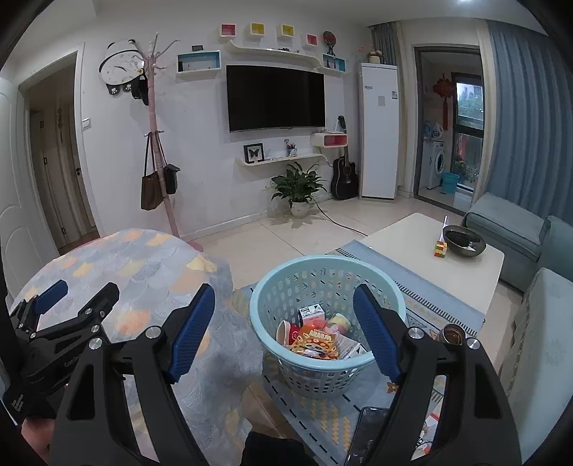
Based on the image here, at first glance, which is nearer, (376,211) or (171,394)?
(171,394)

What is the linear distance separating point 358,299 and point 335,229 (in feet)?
6.40

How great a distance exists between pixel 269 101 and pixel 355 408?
2175 mm

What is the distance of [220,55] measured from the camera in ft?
4.47

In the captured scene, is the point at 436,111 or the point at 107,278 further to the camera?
the point at 436,111

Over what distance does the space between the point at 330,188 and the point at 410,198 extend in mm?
1187

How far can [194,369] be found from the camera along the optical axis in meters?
0.17

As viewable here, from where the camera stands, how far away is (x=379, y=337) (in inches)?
3.12

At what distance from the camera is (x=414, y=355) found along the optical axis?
0.203ft

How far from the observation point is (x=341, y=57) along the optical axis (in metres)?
2.01

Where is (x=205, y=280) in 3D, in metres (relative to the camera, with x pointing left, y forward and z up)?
(0.114, 0.292, -0.068)

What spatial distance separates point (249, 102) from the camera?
1.70 metres

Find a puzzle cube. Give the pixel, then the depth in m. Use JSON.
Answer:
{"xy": [441, 249], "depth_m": 0.833}

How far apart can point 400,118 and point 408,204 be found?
109.5cm

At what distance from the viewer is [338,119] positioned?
7.734 ft

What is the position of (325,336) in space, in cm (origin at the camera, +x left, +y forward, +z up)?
(-8.1, 41.2, -21.2)

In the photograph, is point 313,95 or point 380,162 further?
point 380,162

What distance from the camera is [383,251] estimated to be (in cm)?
92.3

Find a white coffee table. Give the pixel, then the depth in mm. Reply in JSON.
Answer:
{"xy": [412, 244], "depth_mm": 951}

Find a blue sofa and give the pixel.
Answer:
(509, 226)

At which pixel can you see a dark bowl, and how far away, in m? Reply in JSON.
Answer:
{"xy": [464, 242], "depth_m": 0.865}

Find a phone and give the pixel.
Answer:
(365, 434)

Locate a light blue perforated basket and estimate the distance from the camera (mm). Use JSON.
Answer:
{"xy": [287, 283], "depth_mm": 462}
